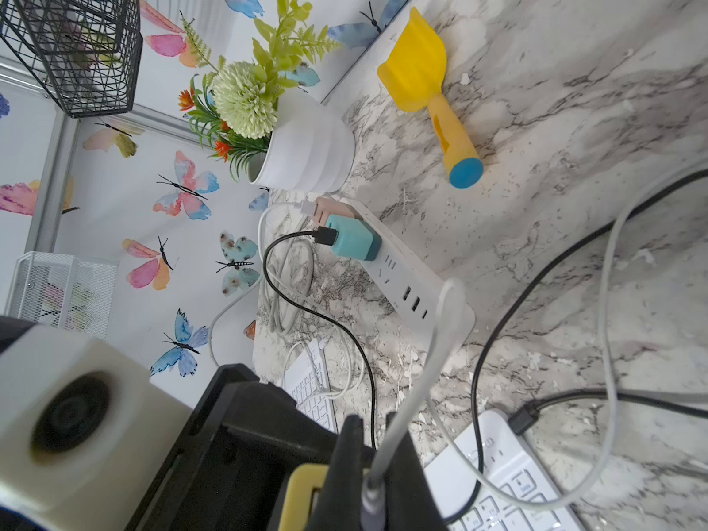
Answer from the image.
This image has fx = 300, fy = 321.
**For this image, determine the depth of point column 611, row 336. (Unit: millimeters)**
about 153 mm

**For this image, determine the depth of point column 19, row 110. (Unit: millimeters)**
about 575 mm

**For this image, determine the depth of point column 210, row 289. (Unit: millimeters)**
about 738 mm

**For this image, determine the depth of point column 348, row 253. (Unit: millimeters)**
about 281 mm

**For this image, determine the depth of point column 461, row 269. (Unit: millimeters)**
about 240 mm

